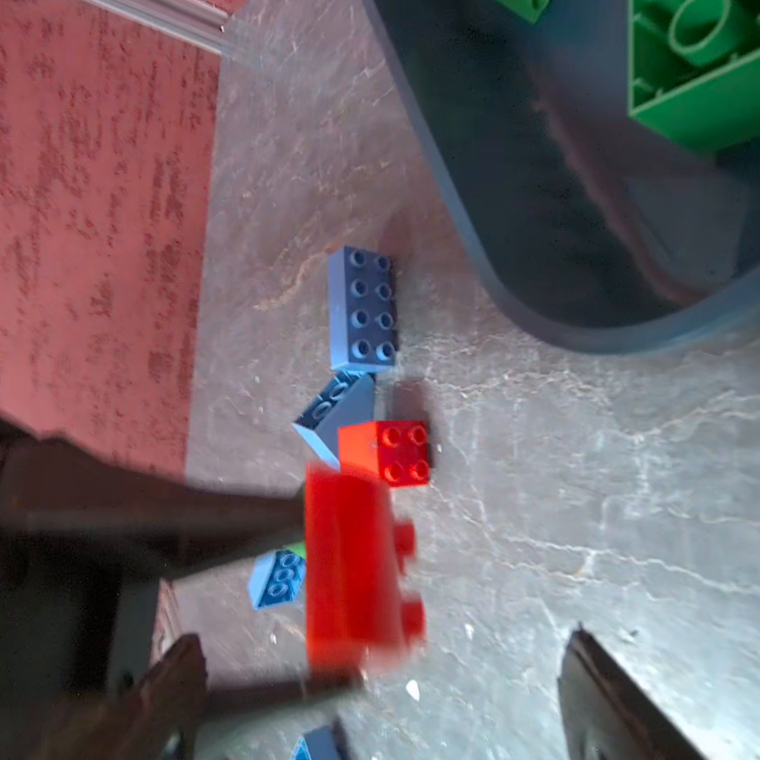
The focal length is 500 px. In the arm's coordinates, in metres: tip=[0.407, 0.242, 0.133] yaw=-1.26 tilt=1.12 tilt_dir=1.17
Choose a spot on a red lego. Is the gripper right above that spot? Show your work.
Red lego: pixel (382, 447)
Going straight down, the gripper lands at: (683, 586)
Gap right in the image: about -0.120 m
Gap up in the image: about 0.044 m
Image right, in the arm's axes = (cos(yaw), sin(yaw)) = (cos(-1.26), sin(-1.26)) = (0.306, -0.952)
Image up, in the arm's axes = (-sin(yaw), cos(yaw)) = (0.952, 0.306)
Move = gap right * image right + gap up * image up = -0.120 * (0.306, -0.952) + 0.044 * (0.952, 0.306) = (0.005, 0.128) m
Goal = tip + move = (0.407, 0.242) + (0.005, 0.128) = (0.412, 0.370) m
Length of the move = sqrt(0.005^2 + 0.128^2) = 0.128 m
Lined up (within 0.02 m)? 0.128 >= 0.02, so no
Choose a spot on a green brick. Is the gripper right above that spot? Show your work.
Green brick: pixel (733, 12)
Going straight down, the gripper lands at: (683, 586)
Gap right in the image: about 0.047 m
Gap up in the image: about 0.130 m
Image right, in the arm's axes = (cos(yaw), sin(yaw)) = (cos(-1.26), sin(-1.26)) = (0.306, -0.952)
Image up, in the arm's axes = (-sin(yaw), cos(yaw)) = (0.952, 0.306)
Move = gap right * image right + gap up * image up = 0.047 * (0.306, -0.952) + 0.130 * (0.952, 0.306) = (0.138, -0.005) m
Goal = tip + move = (0.407, 0.242) + (0.138, -0.005) = (0.545, 0.237) m
Length of the move = sqrt(0.138^2 + (-0.005)^2) = 0.138 m
Lined up (within 0.02 m)? 0.138 >= 0.02, so no
